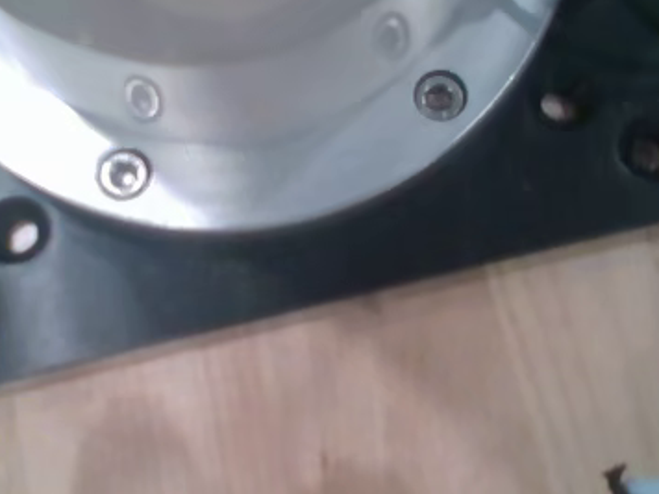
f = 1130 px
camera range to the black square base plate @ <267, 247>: 194 mm
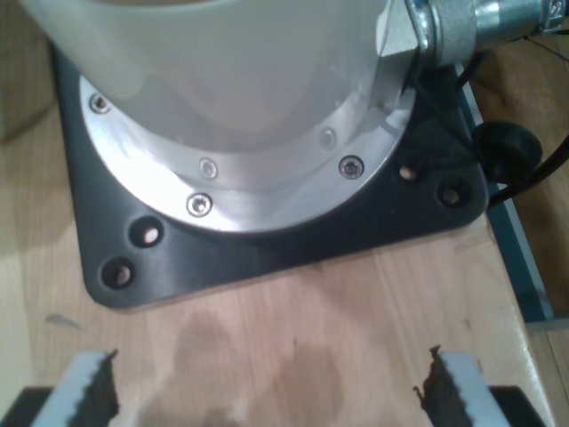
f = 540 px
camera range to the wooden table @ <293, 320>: 192 mm
